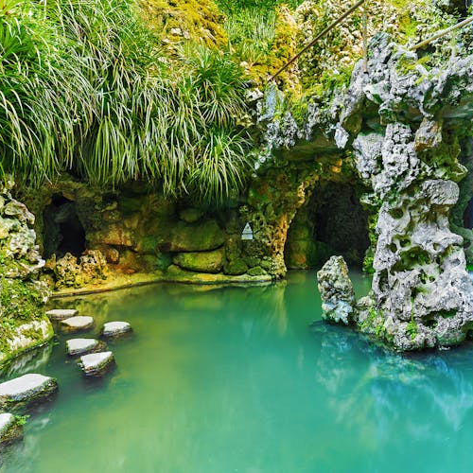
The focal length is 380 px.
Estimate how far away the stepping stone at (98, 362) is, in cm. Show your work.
Edge pixels: (78, 364), (114, 358)
Actual size ≈ 36.0 cm
Size in pixels = √((114 − 78)² + (364 − 358)²) = 36 px
Depth = focal length × actual size / size in pixels = 380 × 36.0 / 36 = 380.0 cm
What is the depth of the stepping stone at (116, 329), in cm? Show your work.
Edge pixels: (101, 331), (131, 327)
Actual size ≈ 37.1 cm
Size in pixels = √((131 − 101)² + (331 − 327)²) = 30 px
Depth = focal length × actual size / size in pixels = 380 × 37.1 / 30 = 469.9 cm
